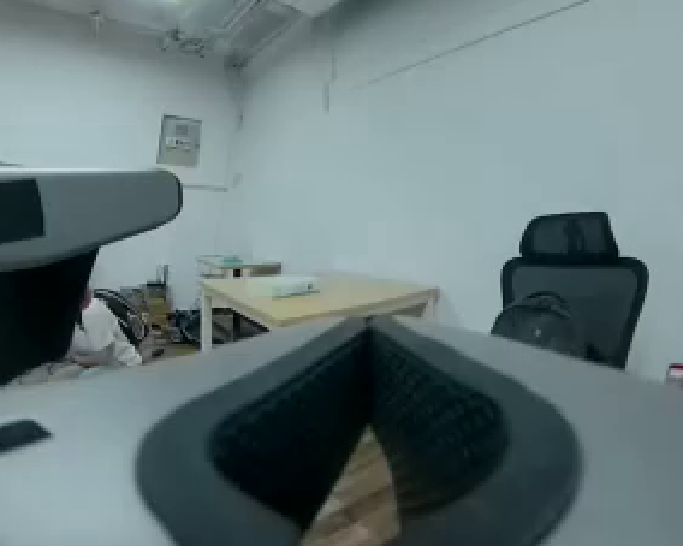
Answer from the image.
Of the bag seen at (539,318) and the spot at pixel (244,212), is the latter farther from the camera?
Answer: Yes.
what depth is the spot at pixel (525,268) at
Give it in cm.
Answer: 126.0cm.
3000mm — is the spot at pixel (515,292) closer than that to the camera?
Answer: Yes.
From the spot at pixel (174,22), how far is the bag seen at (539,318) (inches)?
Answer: 139.3in.
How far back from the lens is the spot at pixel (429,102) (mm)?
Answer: 1856mm.
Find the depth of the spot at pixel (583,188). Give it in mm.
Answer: 1333mm.
